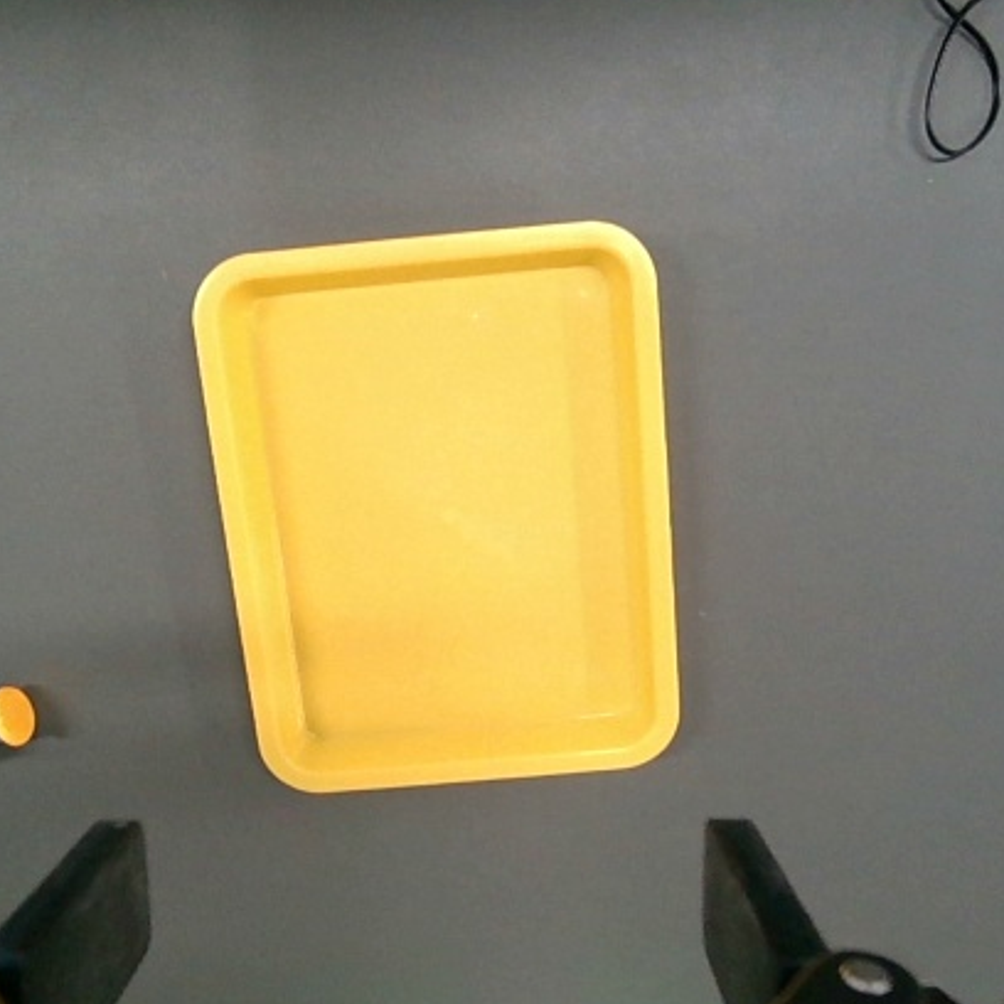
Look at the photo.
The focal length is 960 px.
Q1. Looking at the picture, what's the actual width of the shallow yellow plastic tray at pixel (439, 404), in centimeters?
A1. 26.4

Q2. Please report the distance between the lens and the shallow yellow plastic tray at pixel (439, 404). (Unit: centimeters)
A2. 58.1

